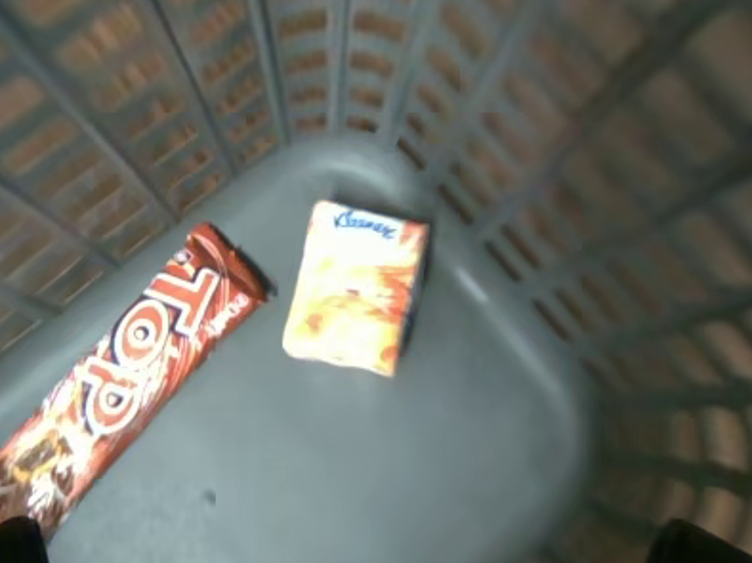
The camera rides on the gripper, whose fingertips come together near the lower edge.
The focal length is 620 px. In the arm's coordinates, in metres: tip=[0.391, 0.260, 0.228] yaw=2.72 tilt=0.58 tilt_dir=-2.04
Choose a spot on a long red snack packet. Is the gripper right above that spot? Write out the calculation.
Long red snack packet: pixel (205, 294)
Where the gripper would land: (324, 459)
Gap right in the picture ~ -0.057 m
Gap up in the picture ~ 0.076 m
Picture right, in the arm's axes = (cos(yaw), sin(yaw)) = (cos(2.72), sin(2.72)) = (-0.912, 0.409)
Picture up, in the arm's axes = (-sin(yaw), cos(yaw)) = (-0.409, -0.912)
Move = gap right * picture right + gap up * picture up = -0.057 * (-0.912, 0.409) + 0.076 * (-0.409, -0.912) = (0.021, -0.093) m
New position = tip + move = (0.391, 0.260) + (0.021, -0.093) = (0.412, 0.167) m
Distance to move = sqrt(0.021**2 + (-0.093)**2) = 0.095 m
Lined up (within 0.02 m)? 0.095 >= 0.02, so no
